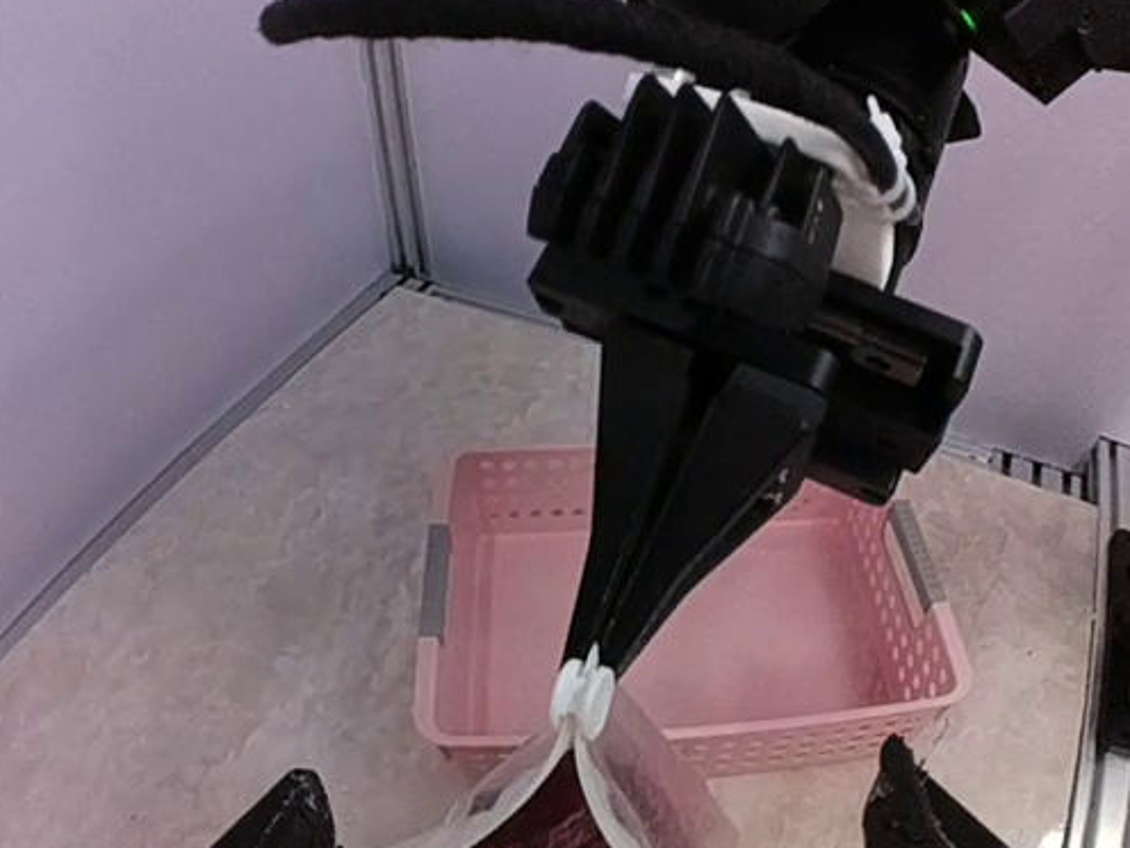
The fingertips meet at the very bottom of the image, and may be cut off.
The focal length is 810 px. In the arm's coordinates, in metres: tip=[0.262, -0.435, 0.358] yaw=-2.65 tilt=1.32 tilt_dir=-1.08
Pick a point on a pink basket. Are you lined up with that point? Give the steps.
Pink basket: at (816, 648)
Where the gripper would land, going straight down: below the picture
Gap right in the picture ≈ 0.142 m
Gap up in the picture ≈ 0.235 m
Picture right, in the arm's axes = (cos(yaw), sin(yaw)) = (cos(-2.65), sin(-2.65)) = (-0.882, -0.472)
Picture up, in the arm's axes = (-sin(yaw), cos(yaw)) = (0.472, -0.882)
Move = gap right × picture right + gap up × picture up = 0.142 × (-0.882, -0.472) + 0.235 × (0.472, -0.882) = (-0.014, -0.274) m
Target = tip + move = (0.262, -0.435) + (-0.014, -0.274) = (0.248, -0.709) m
Distance to move = √((-0.014)² + (-0.274)²) = 0.274 m
Lined up (within 0.02 m)? 0.274 ≥ 0.02, so no
